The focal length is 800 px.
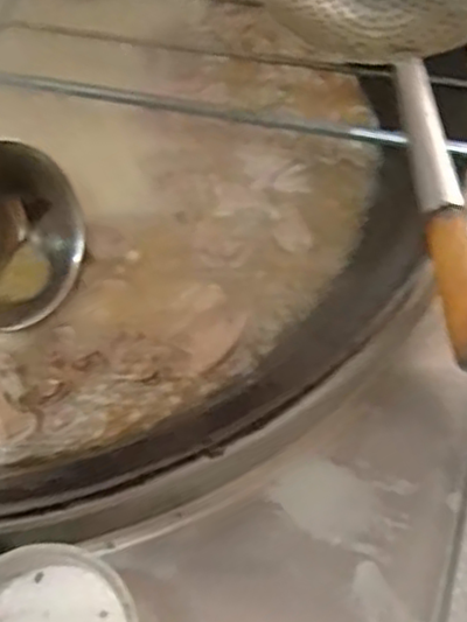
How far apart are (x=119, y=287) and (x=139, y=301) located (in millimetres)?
28

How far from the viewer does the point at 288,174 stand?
32.91 inches

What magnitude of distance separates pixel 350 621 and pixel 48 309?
0.383 m

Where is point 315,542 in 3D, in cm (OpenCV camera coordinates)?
(6.5, 18.0, 63.0)

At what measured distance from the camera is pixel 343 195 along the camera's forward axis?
0.833 m

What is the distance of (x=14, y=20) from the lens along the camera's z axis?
0.774m

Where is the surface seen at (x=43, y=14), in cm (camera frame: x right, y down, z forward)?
(-18.5, -29.1, 79.0)

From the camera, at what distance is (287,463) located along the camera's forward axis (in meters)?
0.662

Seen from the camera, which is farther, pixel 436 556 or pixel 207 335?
pixel 207 335

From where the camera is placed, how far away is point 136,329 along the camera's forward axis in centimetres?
76.9

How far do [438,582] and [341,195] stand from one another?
1.318 feet

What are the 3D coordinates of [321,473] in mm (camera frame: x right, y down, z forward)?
(72, 132, 654)

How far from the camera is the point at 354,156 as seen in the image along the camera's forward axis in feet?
2.776

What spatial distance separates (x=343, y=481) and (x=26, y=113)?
469 millimetres

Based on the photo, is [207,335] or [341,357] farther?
[207,335]

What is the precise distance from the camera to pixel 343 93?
0.896 meters

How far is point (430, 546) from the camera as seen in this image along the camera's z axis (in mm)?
619

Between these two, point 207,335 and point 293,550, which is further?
point 207,335

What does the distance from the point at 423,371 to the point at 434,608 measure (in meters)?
0.190

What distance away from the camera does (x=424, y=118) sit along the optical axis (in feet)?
2.242

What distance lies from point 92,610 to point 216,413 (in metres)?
0.166
